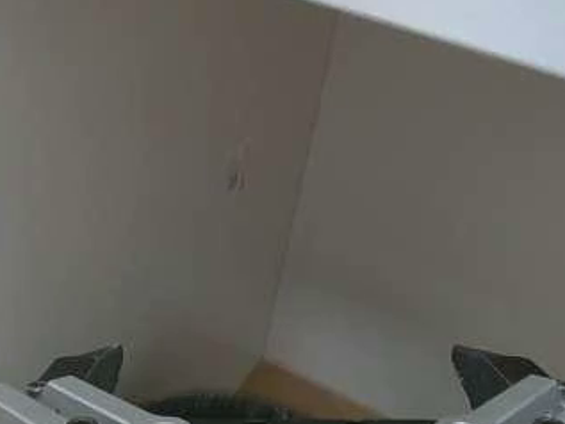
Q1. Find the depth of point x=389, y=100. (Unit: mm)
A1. I'd say 726 millimetres.

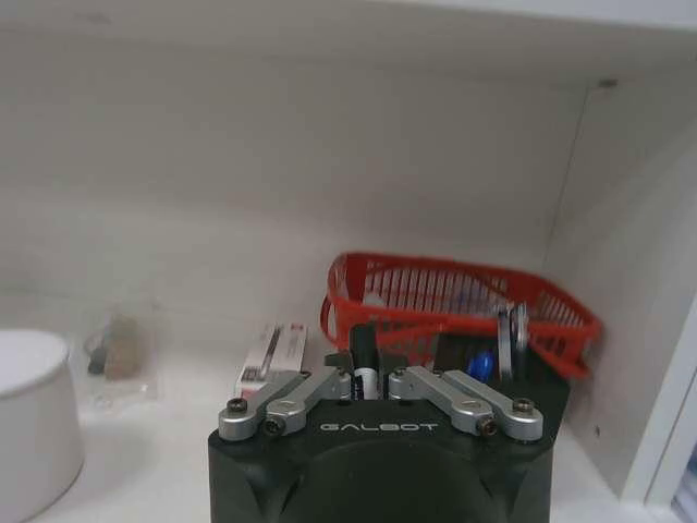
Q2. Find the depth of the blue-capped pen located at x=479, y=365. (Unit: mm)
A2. I'd say 272 millimetres.

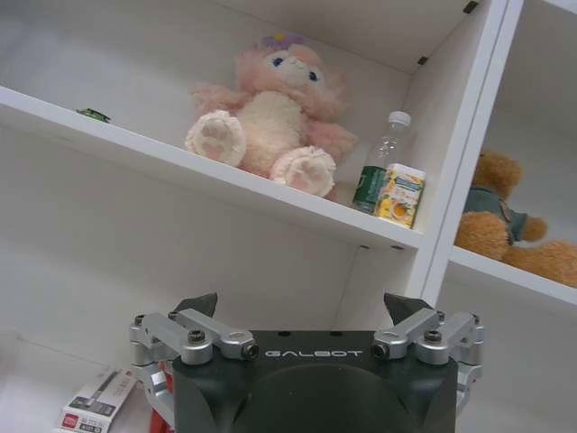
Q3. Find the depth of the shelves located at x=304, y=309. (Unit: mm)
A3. I'd say 624 millimetres.

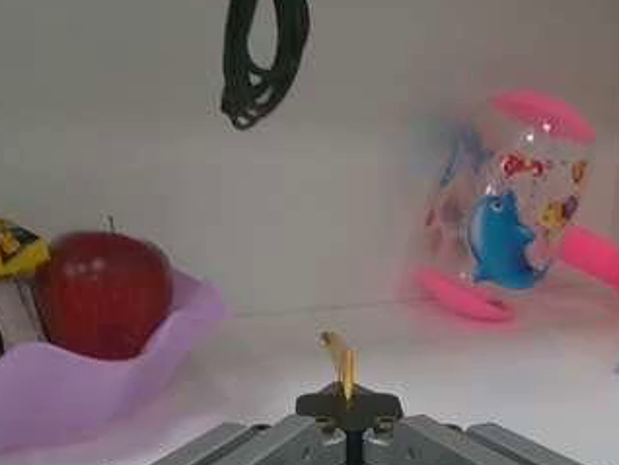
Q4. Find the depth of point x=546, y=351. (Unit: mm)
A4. I'd say 517 millimetres.

